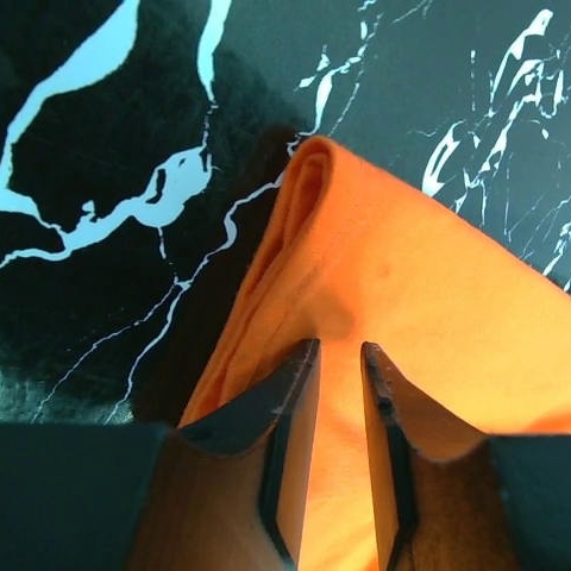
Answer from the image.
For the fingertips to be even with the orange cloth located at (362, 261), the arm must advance 0.016 m.
